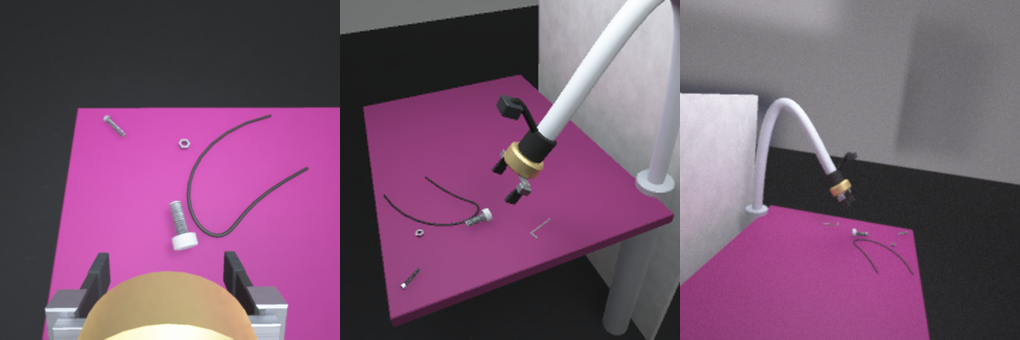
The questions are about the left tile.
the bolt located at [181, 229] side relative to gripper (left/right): Right
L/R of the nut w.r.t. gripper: Right
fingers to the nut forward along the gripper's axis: 8.3 inches
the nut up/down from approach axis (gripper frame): Up by 3.2 inches
